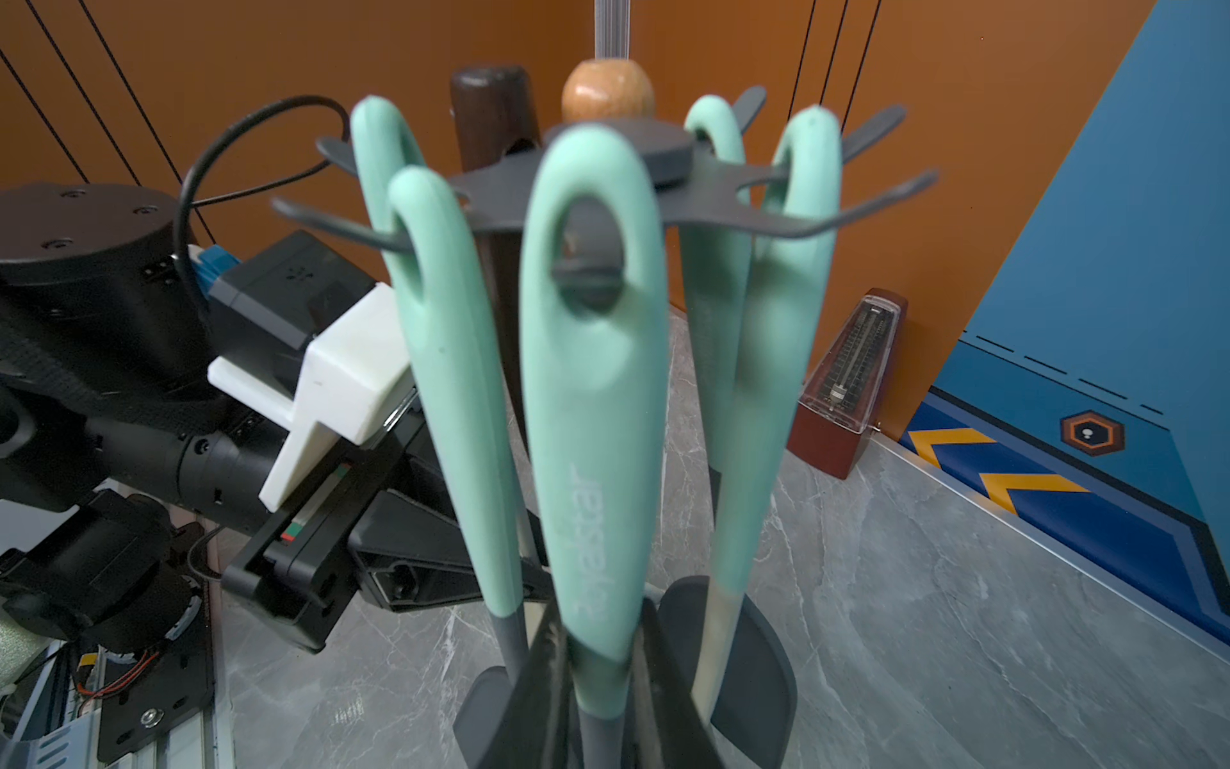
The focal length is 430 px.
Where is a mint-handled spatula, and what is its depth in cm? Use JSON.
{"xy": [407, 193], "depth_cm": 5.8}
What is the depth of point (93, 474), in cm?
18.5
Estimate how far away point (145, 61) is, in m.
0.439
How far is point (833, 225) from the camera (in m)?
0.057
